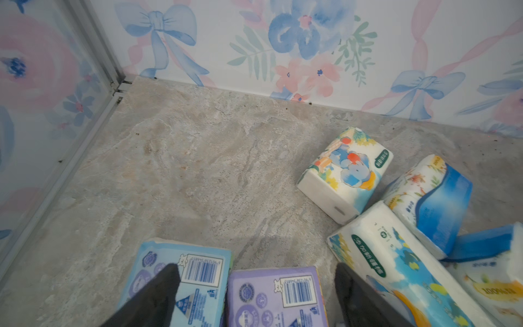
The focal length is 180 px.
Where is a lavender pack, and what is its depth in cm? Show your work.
Position in the image: (274, 297)
Endpoints: (228, 298), (322, 296)
Apparent span = √((322 - 228)² + (298 - 296)²) = 94 px
Real span ≈ 9.7 cm
Depth = focal length · real span / apparent span = 180 · 9.7 / 94 = 18.6 cm
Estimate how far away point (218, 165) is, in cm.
31.1
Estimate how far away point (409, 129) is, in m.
0.428
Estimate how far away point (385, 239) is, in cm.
19.2
